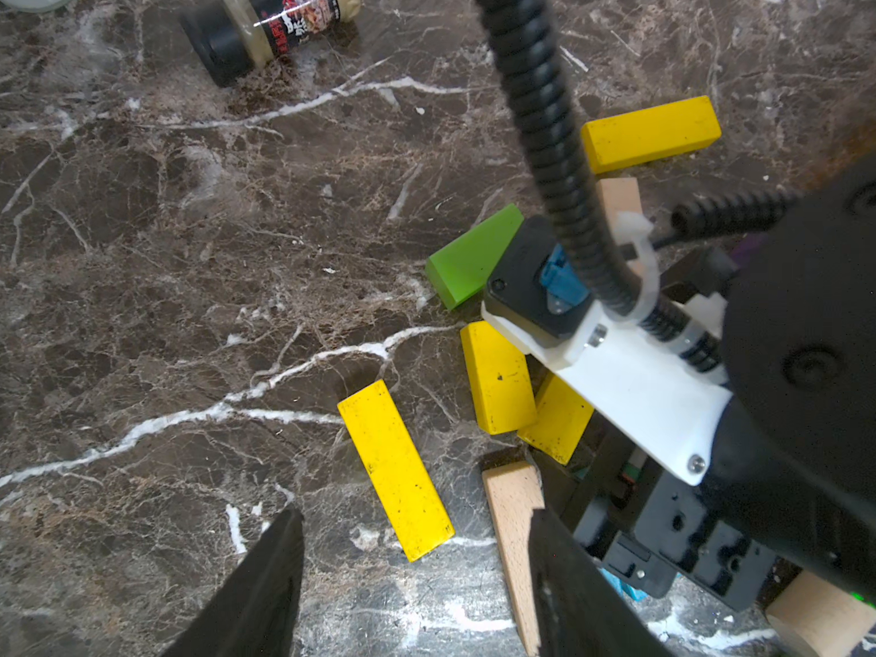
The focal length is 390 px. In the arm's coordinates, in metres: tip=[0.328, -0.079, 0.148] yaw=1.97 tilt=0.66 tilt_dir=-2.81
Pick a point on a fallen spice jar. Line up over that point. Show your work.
Fallen spice jar: pixel (275, 23)
Where the gripper would land: (404, 452)
Error right in the image ≈ -0.077 m
Error up in the image ≈ 0.236 m
Image right, in the arm's axes = (cos(yaw), sin(yaw)) = (cos(1.97), sin(1.97)) = (-0.389, 0.921)
Image up, in the arm's axes = (-sin(yaw), cos(yaw)) = (-0.921, -0.389)
Move = error right * image right + error up * image up = -0.077 * (-0.389, 0.921) + 0.236 * (-0.921, -0.389) = (-0.187, -0.163) m
New position = tip + move = (0.328, -0.079) + (-0.187, -0.163) = (0.141, -0.242) m
Distance to move = sqrt((-0.187)^2 + (-0.163)^2) = 0.248 m
Lined up to begin with (within 0.02 m)? 0.248 >= 0.02, so no
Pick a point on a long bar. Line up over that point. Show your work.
Long bar: pixel (393, 469)
Where the gripper would land: (404, 452)
Error right in the image ≈ -0.006 m
Error up in the image ≈ -0.008 m
Image right, in the arm's axes = (cos(yaw), sin(yaw)) = (cos(1.97), sin(1.97)) = (-0.389, 0.921)
Image up, in the arm's axes = (-sin(yaw), cos(yaw)) = (-0.921, -0.389)
Move = error right * image right + error up * image up = -0.006 * (-0.389, 0.921) + (-0.008) * (-0.921, -0.389) = (0.010, -0.002) m
New position = tip + move = (0.328, -0.079) + (0.010, -0.002) = (0.338, -0.081) m
Distance to move = sqrt(0.010^2 + (-0.002)^2) = 0.010 m
Lined up to begin with (within 0.02 m)? 0.010 < 0.02, so yes
